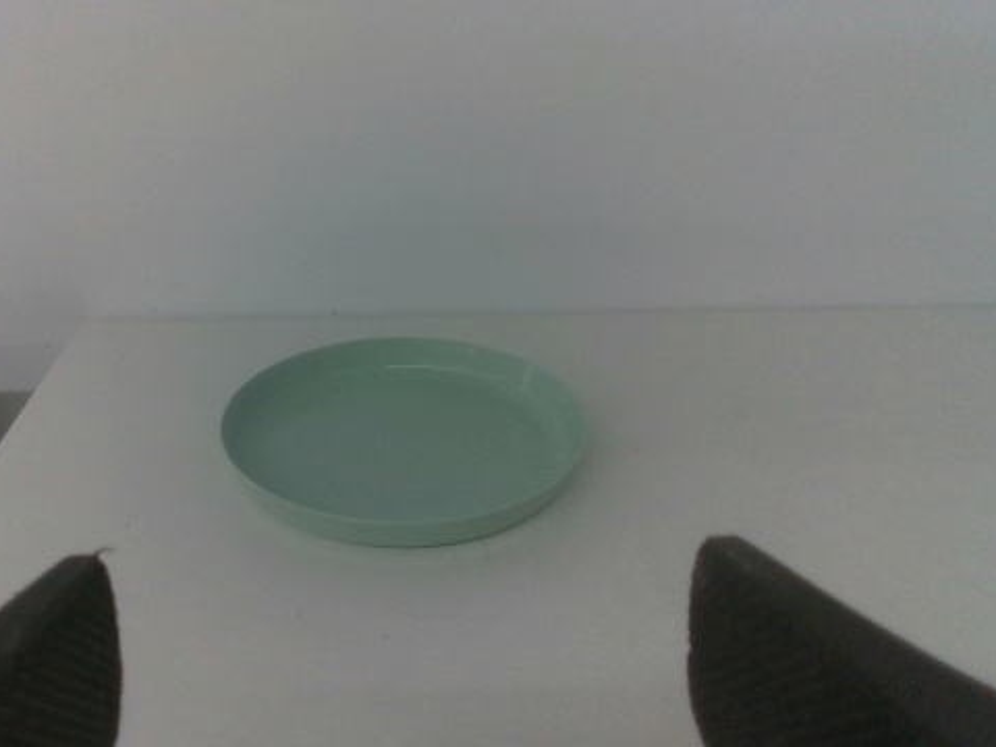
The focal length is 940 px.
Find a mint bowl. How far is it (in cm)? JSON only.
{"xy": [401, 438], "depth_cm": 48.3}
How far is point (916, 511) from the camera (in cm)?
42.0
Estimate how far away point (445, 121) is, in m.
0.58
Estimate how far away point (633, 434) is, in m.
0.49
